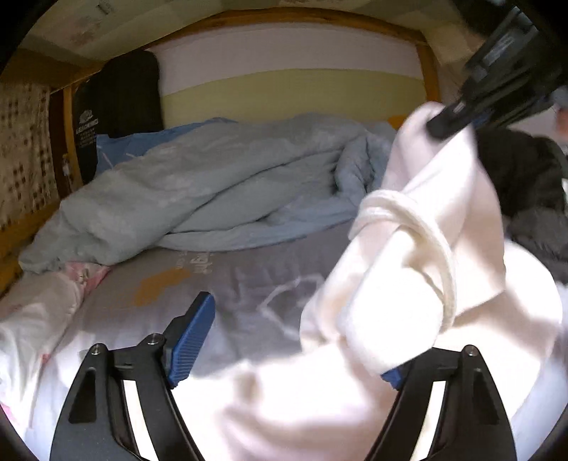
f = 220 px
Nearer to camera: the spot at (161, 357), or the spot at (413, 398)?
the spot at (413, 398)

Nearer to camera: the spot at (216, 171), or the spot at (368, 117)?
the spot at (216, 171)

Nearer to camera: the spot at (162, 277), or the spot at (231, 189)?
the spot at (162, 277)

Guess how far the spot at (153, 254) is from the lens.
52.8 centimetres

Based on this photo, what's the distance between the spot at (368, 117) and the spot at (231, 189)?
83.5 centimetres

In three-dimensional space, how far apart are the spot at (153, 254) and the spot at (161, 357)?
55.6 centimetres

